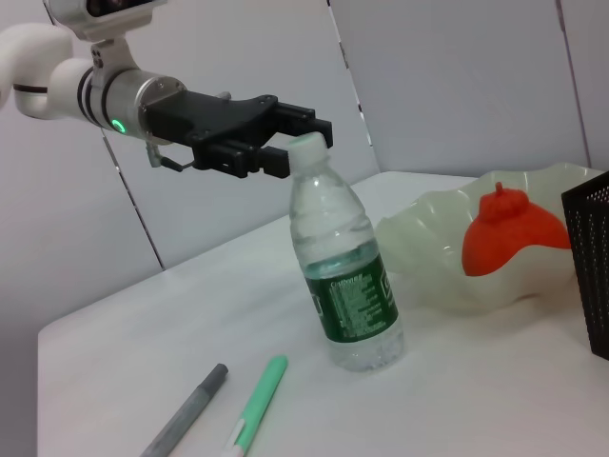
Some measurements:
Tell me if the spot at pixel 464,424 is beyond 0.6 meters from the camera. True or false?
False
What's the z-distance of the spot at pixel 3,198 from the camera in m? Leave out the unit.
0.77
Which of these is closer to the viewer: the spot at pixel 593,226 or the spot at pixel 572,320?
spot at pixel 593,226
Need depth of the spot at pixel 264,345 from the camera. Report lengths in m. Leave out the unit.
0.53
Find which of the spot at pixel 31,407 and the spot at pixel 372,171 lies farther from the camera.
spot at pixel 372,171
